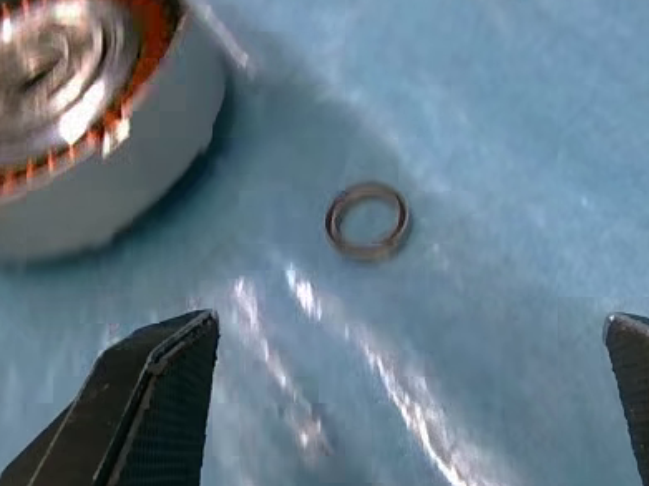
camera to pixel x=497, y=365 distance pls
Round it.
13 centimeters

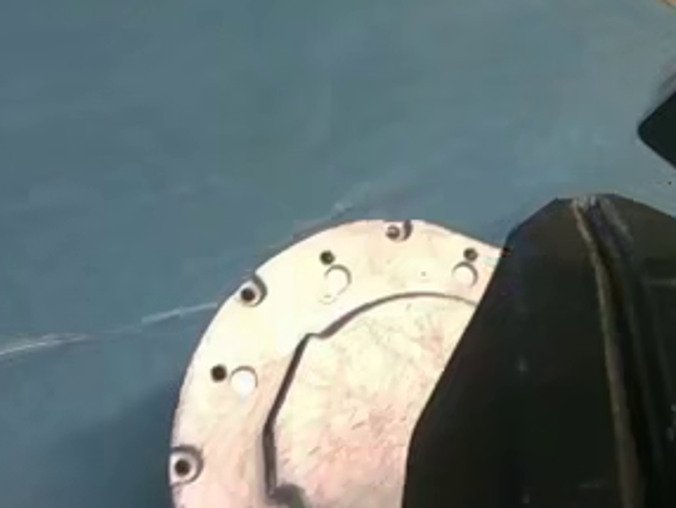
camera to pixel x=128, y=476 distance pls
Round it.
21 centimeters

